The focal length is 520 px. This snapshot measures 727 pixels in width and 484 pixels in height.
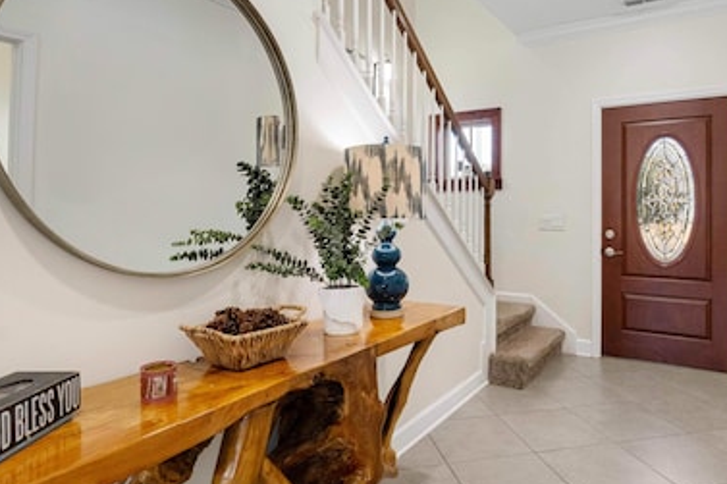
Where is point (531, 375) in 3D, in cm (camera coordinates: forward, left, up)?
(352, -115, -89)

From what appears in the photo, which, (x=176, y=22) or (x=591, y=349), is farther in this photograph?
(x=591, y=349)

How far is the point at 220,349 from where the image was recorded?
4.47 feet

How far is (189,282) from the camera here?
1.59 m

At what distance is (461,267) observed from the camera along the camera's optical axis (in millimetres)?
3134

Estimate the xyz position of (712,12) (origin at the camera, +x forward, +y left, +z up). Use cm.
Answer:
(344, -249, 164)

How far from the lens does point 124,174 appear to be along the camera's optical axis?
1403 millimetres

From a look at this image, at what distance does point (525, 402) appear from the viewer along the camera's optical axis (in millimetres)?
3211

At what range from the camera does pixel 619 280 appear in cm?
398

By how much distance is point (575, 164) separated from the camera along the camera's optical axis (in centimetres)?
407

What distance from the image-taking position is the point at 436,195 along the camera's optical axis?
2855mm

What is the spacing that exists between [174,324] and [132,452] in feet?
1.93

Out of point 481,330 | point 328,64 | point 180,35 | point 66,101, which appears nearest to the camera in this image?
point 66,101

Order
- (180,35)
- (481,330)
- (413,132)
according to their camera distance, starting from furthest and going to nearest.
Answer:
(481,330)
(413,132)
(180,35)

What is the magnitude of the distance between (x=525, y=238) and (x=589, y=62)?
1.51 metres

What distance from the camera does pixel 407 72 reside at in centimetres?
277

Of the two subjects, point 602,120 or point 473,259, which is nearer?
point 473,259

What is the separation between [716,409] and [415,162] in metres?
2.46

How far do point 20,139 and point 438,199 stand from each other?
2032 mm

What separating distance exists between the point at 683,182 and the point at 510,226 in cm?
137

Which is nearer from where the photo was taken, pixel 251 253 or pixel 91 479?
pixel 91 479

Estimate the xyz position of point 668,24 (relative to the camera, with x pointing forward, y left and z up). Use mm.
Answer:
(3620, -2270, 1620)

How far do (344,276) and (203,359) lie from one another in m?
0.50
